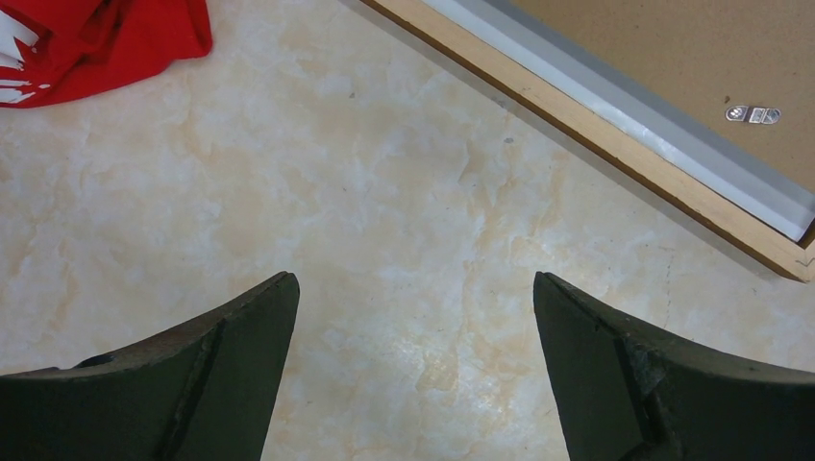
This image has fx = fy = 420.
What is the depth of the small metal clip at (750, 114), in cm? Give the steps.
True span ≈ 3.0 cm
Endpoints: (726, 112), (779, 117)
Span in the image = √((779 - 726)² + (117 - 112)²) = 53 px
Depth = focal length × true span / span in the image = 420 × 3.0 / 53 = 23.8 cm
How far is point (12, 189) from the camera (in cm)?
32.2
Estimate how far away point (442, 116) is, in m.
0.276
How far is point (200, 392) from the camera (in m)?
0.084
